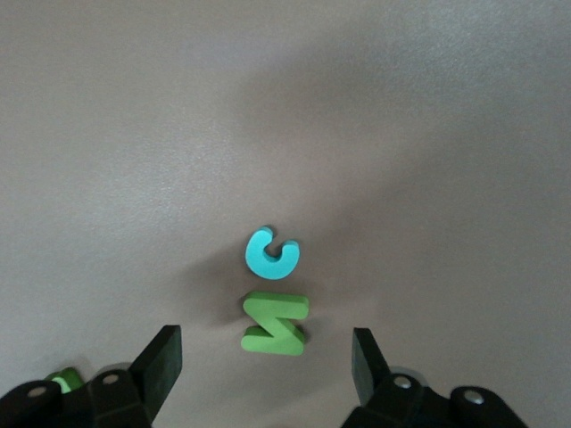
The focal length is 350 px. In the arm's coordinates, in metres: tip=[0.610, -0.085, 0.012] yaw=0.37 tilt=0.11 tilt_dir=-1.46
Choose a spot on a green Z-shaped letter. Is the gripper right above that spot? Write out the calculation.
Green Z-shaped letter: at (274, 323)
Where the gripper would land: (268, 336)
Error right in the image ~ 0.003 m
Error up in the image ~ 0.007 m
Image right, in the arm's axes = (cos(yaw), sin(yaw)) = (cos(0.37), sin(0.37)) = (0.932, 0.362)
Image up, in the arm's axes = (-sin(yaw), cos(yaw)) = (-0.362, 0.932)
Move = error right * image right + error up * image up = 0.003 * (0.932, 0.362) + 0.007 * (-0.362, 0.932) = (0.000, 0.008) m
Goal = tip + move = (0.610, -0.085) + (0.000, 0.008) = (0.610, -0.077) m
Length of the move = sqrt(0.000**2 + 0.008**2) = 0.008 m
Lined up (within 0.02 m)? 0.008 < 0.02, so yes
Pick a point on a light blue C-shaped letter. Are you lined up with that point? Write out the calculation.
Light blue C-shaped letter: at (271, 269)
Where the gripper would land: (268, 336)
Error right in the image ~ 0.002 m
Error up in the image ~ 0.037 m
Image right, in the arm's axes = (cos(yaw), sin(yaw)) = (cos(0.37), sin(0.37)) = (0.932, 0.362)
Image up, in the arm's axes = (-sin(yaw), cos(yaw)) = (-0.362, 0.932)
Move = error right * image right + error up * image up = 0.002 * (0.932, 0.362) + 0.037 * (-0.362, 0.932) = (-0.012, 0.035) m
Goal = tip + move = (0.610, -0.085) + (-0.012, 0.035) = (0.598, -0.050) m
Length of the move = sqrt((-0.012)**2 + 0.035**2) = 0.037 m
Lined up (within 0.02 m)? 0.037 >= 0.02, so no
